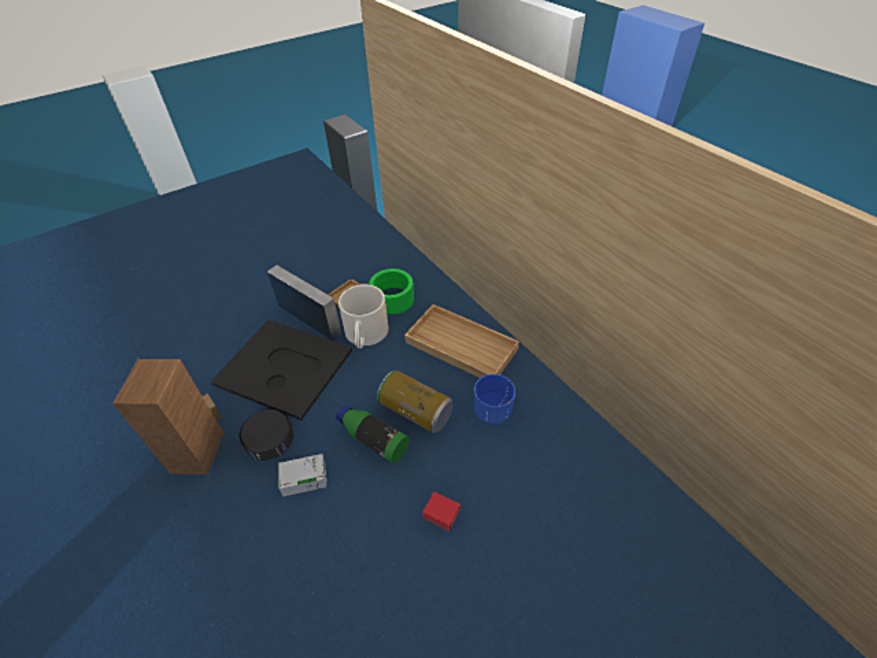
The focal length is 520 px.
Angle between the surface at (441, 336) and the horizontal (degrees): 0
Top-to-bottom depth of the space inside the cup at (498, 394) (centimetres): 4.9
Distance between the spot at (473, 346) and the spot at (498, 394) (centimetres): 12.5
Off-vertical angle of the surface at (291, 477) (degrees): 89
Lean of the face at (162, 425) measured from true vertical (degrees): 0
